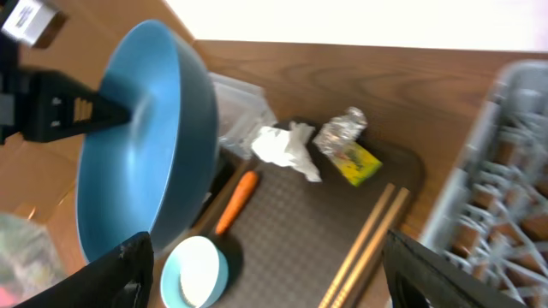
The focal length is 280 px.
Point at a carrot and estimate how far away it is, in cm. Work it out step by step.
Location: (250, 179)
Edge pixels: (221, 234), (253, 171)
Apparent size = sqrt((253 - 221)**2 + (234 - 171)**2) = 71 px
Actual size ~ 13.0 cm
Distance from the camera = focal length * actual size / apparent size = 280 * 13.0 / 71 = 51.3 cm
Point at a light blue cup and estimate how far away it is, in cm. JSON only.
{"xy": [216, 272], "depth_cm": 43.1}
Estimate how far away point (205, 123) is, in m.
0.173
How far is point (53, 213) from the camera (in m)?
0.875
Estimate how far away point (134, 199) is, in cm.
27.2
